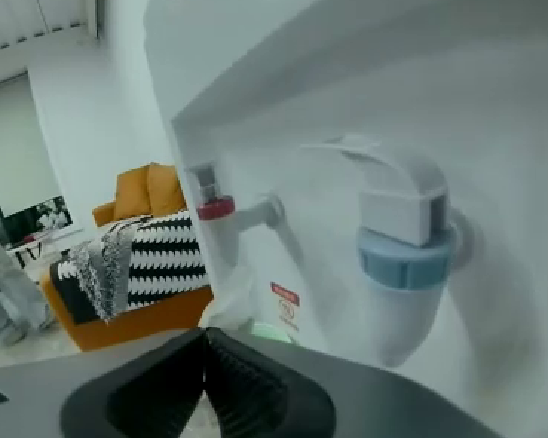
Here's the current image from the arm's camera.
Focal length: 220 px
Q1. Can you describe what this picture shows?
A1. A dark gripper is in front of a white water dispenser with a blue-ringed tap and a red-ringed tap, with an orange couch draped in a black and white patterned blanket behind it.

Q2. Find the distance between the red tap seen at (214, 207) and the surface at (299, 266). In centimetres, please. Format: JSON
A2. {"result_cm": 7.4}

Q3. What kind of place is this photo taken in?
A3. It is an indoor room with white walls and a couch in the background.

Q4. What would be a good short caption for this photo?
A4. Close-up of water dispenser taps

